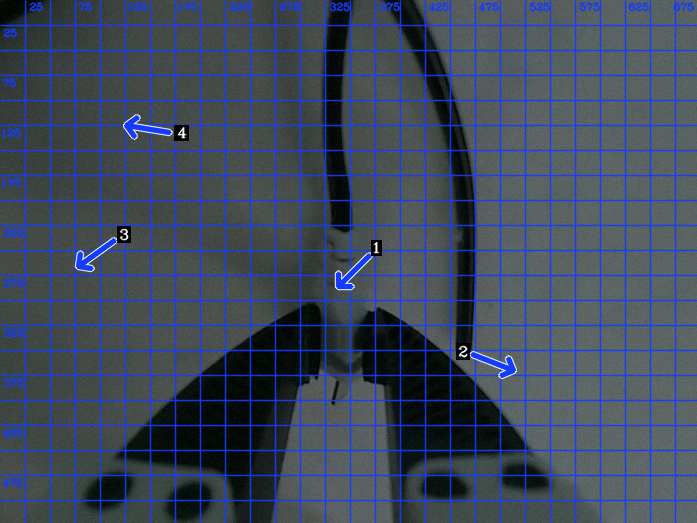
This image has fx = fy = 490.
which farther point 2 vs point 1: point 2
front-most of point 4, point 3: point 4
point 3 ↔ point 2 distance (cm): 12.1
